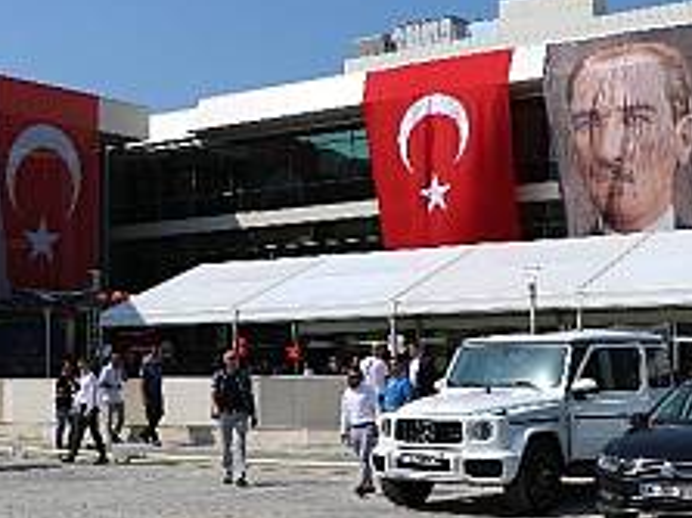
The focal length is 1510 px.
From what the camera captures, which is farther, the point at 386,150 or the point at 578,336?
the point at 386,150

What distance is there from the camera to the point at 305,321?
35.4 m

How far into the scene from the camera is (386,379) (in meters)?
19.8

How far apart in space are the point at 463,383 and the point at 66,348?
3129 centimetres

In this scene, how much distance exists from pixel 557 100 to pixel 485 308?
13.1 metres

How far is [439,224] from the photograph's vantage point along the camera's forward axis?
45750mm

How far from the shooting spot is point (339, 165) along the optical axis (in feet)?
171

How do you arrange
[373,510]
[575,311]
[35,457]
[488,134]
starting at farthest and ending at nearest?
[488,134] > [575,311] > [35,457] > [373,510]

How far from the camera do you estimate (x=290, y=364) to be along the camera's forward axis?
3509 cm

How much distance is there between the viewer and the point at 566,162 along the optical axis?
43.2 metres

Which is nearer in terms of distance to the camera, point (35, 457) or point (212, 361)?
point (35, 457)

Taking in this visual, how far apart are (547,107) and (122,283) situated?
1990 centimetres

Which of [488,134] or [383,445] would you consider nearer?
[383,445]

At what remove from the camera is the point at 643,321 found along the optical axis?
36609 mm

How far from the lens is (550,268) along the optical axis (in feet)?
113

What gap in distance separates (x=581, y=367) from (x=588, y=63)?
28206mm

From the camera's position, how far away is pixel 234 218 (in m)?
54.6

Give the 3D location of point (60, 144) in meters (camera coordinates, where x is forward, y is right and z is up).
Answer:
(52.16, -9.95, 4.03)

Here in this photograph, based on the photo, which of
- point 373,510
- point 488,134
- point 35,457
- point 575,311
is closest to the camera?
point 373,510

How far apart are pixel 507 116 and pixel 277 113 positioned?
9917mm

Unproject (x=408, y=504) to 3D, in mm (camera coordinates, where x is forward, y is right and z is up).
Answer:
(16326, 660, -2632)

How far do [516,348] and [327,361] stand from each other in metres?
23.8

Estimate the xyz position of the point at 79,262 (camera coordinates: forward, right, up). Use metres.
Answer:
(52.20, -9.31, -0.10)
